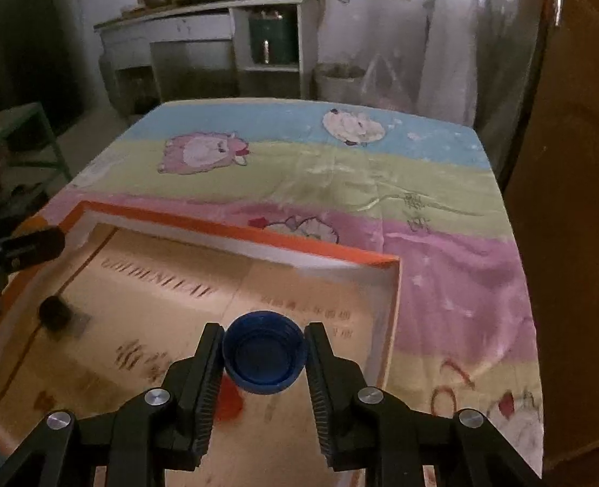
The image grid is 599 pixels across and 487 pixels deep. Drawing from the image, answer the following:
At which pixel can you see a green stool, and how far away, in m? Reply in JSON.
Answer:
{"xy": [2, 133], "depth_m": 0.918}

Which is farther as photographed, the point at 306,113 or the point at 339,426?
the point at 306,113

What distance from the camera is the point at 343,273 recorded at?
0.242m

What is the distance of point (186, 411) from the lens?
0.230 feet

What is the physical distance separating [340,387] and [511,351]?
0.197 meters

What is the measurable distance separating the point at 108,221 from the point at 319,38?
181.3 cm

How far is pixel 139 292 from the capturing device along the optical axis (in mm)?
240

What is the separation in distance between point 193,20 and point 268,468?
1724 millimetres

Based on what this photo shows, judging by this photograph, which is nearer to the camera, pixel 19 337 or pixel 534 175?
pixel 19 337

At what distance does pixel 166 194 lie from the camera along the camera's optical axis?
1.096 feet

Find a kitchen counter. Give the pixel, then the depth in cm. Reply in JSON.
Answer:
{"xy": [207, 11], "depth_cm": 128.4}

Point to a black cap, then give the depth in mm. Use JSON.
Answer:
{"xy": [52, 312], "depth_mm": 206}

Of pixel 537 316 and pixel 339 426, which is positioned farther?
pixel 537 316

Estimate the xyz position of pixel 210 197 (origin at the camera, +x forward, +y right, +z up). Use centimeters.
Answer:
(32.7, -8.9, 4.7)

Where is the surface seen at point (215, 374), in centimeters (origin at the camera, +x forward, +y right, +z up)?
(9.4, -2.5, -4.0)

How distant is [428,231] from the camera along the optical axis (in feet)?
0.957

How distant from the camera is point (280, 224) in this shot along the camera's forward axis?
0.970 feet

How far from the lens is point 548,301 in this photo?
21.81 inches

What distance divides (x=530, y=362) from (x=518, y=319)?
0.038 metres

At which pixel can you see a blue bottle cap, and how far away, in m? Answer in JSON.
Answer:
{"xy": [264, 357], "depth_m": 0.115}

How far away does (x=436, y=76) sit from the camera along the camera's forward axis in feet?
3.610
